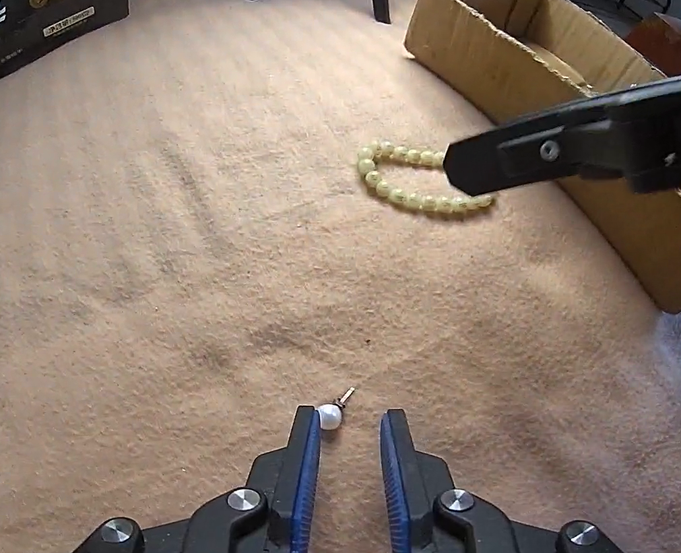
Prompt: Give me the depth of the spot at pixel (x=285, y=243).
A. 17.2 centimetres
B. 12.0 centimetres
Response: A. 17.2 centimetres

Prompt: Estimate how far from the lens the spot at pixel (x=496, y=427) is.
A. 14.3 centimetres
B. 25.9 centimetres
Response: A. 14.3 centimetres

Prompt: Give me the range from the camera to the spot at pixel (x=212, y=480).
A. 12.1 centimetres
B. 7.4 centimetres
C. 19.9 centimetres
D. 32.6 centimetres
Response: A. 12.1 centimetres

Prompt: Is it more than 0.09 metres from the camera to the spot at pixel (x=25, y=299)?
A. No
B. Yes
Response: B. Yes

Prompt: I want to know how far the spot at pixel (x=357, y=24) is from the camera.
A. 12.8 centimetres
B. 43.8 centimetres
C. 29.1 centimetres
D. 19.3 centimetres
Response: C. 29.1 centimetres

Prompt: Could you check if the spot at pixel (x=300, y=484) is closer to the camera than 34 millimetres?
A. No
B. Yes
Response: A. No

